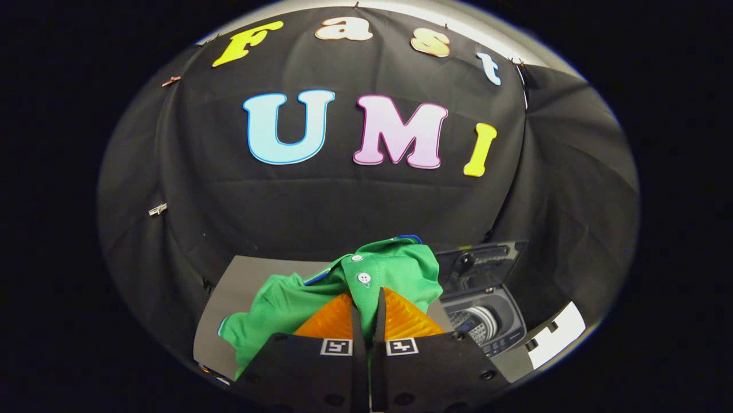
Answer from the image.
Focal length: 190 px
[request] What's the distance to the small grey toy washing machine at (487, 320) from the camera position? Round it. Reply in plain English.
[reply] From where the picture was taken, the small grey toy washing machine at (487, 320) is about 46 cm away.
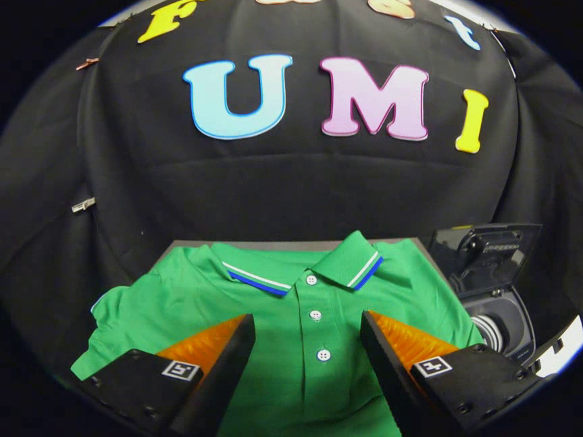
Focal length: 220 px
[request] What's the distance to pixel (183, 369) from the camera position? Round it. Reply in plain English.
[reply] From where the picture was taken, pixel (183, 369) is about 6 cm away.
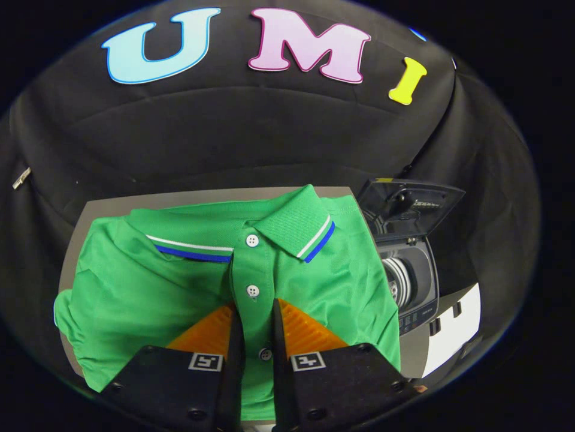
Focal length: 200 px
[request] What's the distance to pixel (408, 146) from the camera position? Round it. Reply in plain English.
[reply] From where the picture was taken, pixel (408, 146) is about 80 cm away.
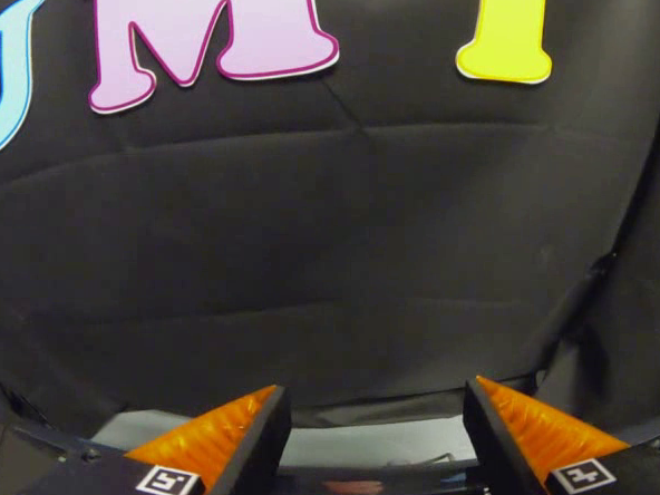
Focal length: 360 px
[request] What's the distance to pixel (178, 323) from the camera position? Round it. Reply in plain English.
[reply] From where the picture was taken, pixel (178, 323) is about 65 cm away.
